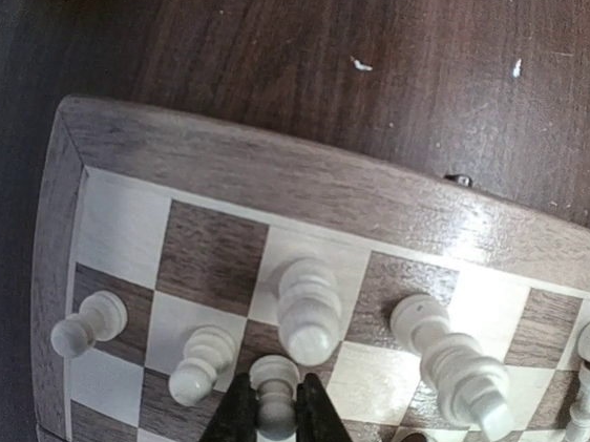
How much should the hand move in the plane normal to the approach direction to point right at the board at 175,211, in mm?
It's 31 millimeters to the left and 42 millimeters up.
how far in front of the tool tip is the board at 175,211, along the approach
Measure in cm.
Still 3.0 centimeters.
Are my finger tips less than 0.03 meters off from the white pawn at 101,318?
nope
